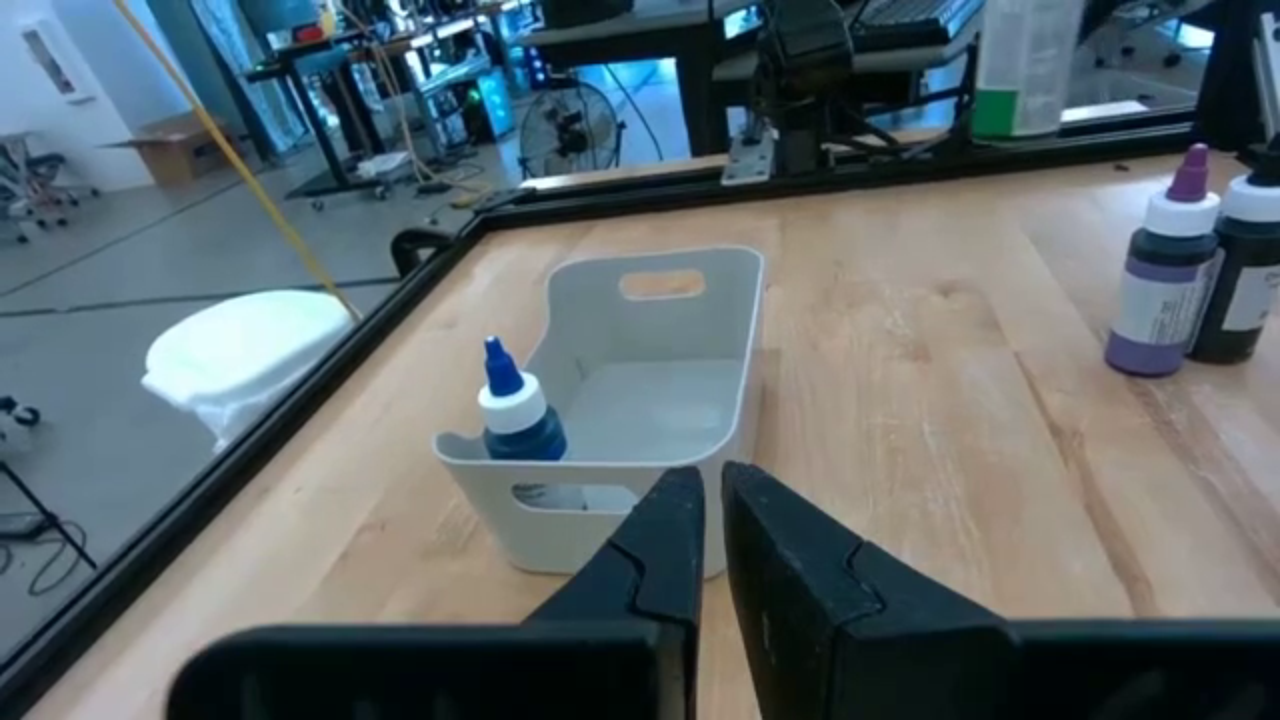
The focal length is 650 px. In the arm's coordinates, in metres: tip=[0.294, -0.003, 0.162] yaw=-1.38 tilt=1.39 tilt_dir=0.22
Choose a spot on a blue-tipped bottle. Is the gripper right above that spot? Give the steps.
Blue-tipped bottle: pixel (513, 417)
Going straight down, the gripper lands: below the picture
Error right in the picture ≈ -0.079 m
Error up in the picture ≈ 0.143 m
Picture right, in the arm's axes = (cos(yaw), sin(yaw)) = (cos(-1.38), sin(-1.38)) = (0.190, -0.982)
Picture up, in the arm's axes = (-sin(yaw), cos(yaw)) = (0.982, 0.190)
Move = error right × picture right + error up × picture up = -0.079 × (0.190, -0.982) + 0.143 × (0.982, 0.190) = (0.125, 0.105) m
New position = tip + move = (0.294, -0.003) + (0.125, 0.105) = (0.419, 0.102) m
Distance to move = √(0.125² + 0.105²) = 0.163 m
Lined up (within 0.02 m)? 0.163 ≥ 0.02, so no
